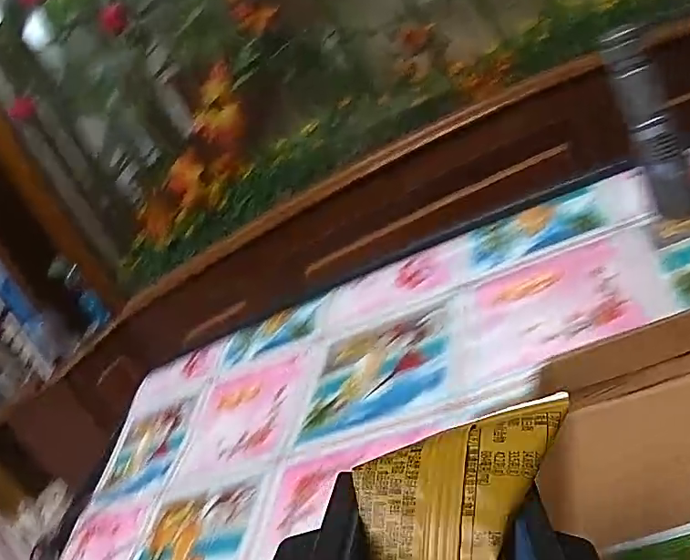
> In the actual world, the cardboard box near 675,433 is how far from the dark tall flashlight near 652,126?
24.0 centimeters
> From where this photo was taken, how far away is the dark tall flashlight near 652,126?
35.8 centimeters
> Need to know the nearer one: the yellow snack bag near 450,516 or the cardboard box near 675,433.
The yellow snack bag
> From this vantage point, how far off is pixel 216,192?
137.2 centimeters
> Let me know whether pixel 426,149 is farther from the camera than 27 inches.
Yes
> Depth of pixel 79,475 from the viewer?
159.5 centimeters
